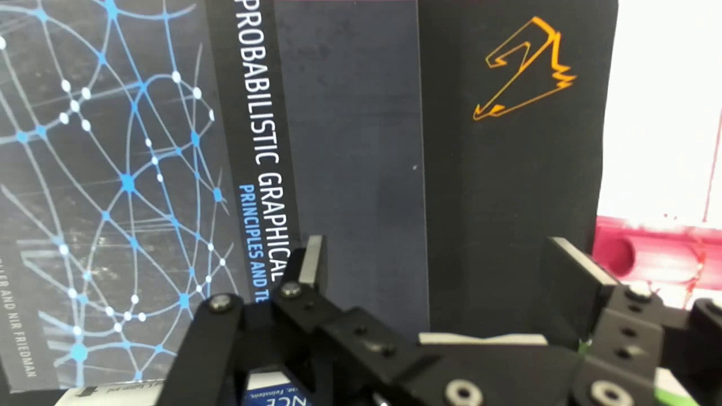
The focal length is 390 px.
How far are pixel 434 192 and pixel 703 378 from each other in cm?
15.7

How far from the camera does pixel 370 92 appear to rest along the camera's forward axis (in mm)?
183

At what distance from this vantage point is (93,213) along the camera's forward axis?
0.194m

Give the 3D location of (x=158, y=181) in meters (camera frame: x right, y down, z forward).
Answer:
(-0.097, -0.010, 0.191)

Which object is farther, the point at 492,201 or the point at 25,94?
the point at 492,201

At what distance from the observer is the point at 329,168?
191 millimetres

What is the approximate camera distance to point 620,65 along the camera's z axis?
0.234m

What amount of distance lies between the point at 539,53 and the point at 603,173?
3.49 inches

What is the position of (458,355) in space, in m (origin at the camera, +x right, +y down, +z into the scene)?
(0.023, 0.034, 0.085)

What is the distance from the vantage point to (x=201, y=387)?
0.076 m

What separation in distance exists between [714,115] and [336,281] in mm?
258

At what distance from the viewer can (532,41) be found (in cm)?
22.7

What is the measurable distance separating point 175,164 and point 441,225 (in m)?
0.160

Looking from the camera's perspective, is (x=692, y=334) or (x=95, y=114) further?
(x=95, y=114)

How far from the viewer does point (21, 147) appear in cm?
18.5

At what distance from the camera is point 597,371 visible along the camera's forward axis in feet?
0.244

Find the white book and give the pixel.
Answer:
(119, 395)

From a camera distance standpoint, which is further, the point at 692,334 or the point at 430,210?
the point at 430,210
